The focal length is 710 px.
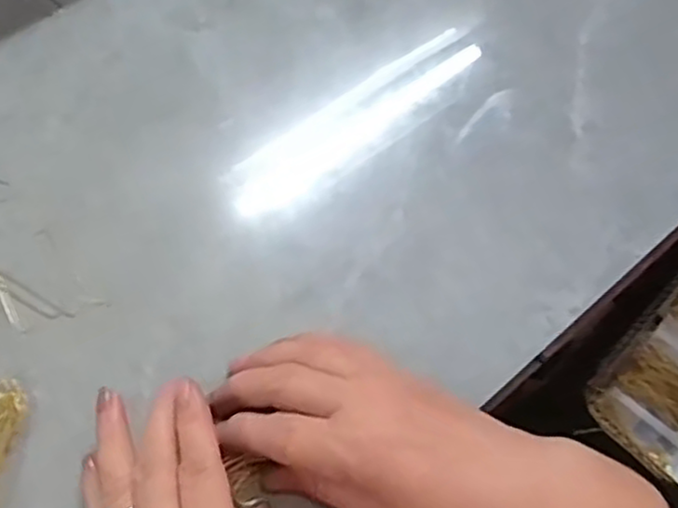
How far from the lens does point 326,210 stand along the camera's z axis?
418 millimetres

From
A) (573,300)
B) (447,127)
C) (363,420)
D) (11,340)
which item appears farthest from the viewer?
(447,127)

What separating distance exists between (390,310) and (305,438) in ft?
0.333

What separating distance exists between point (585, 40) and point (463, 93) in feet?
0.330

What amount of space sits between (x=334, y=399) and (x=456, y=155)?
0.189m

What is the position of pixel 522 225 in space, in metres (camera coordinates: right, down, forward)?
(0.109, -0.019, 0.435)

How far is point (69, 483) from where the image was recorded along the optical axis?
13.64 inches

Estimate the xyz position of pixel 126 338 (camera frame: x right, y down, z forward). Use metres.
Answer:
(-0.115, 0.044, 0.383)

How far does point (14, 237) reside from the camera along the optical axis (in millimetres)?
399

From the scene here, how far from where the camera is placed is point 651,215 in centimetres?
44.3

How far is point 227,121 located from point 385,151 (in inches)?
3.95

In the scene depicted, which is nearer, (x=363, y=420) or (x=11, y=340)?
(x=363, y=420)

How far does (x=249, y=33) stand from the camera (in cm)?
47.7

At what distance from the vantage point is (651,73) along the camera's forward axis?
1.605 ft

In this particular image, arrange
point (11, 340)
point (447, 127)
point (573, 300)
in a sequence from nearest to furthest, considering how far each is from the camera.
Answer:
1. point (11, 340)
2. point (573, 300)
3. point (447, 127)

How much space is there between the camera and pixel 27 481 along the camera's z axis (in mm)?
344

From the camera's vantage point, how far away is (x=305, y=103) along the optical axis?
0.453 m

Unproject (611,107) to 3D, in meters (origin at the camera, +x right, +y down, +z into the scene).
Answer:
(0.178, -0.098, 0.471)

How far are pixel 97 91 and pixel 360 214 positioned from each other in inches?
7.44

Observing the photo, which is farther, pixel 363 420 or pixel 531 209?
pixel 531 209

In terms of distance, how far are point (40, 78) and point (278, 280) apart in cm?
21.2

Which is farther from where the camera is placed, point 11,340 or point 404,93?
point 404,93

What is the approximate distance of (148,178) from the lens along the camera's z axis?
42.1 centimetres
